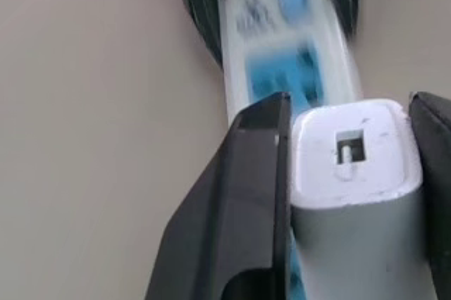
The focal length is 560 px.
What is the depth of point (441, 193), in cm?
8.0
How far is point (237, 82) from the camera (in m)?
0.27
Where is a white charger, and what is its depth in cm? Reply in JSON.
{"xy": [357, 202], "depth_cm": 8.1}
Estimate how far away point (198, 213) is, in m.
0.07
